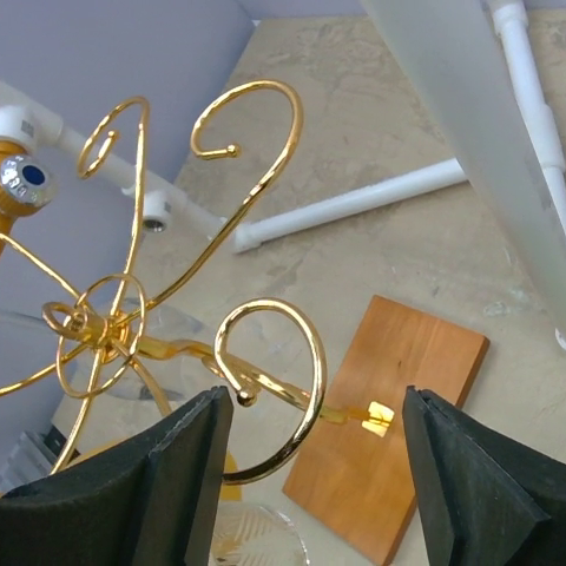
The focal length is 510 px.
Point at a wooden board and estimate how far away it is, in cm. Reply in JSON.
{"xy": [413, 348], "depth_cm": 46.8}
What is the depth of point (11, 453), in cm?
74.6
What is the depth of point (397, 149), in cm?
57.8
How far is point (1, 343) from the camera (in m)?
0.69
